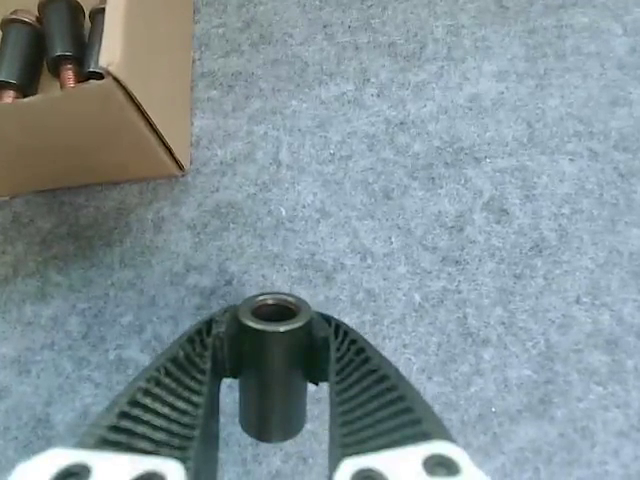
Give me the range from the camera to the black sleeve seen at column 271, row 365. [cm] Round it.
11 cm
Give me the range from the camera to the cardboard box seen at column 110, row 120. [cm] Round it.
16 cm
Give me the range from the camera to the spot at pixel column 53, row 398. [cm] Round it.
17 cm
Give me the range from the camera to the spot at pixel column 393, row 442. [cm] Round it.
8 cm
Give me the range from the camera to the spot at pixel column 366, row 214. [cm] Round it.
19 cm
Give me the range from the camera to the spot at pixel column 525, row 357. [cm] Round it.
16 cm
